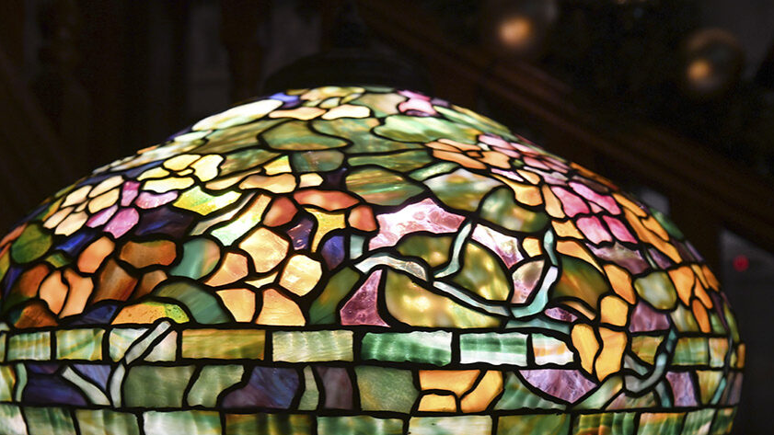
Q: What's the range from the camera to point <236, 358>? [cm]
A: Close to 63.4 cm.
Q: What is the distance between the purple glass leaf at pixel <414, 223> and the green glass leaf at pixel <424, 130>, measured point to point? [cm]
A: Best guess: 16.3 cm.
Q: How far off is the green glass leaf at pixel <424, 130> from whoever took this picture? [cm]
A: About 80.8 cm from the camera.
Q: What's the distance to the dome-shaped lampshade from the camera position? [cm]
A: 63.4 cm, roughly.
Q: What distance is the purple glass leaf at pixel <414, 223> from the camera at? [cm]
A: Its depth is about 66.9 cm.
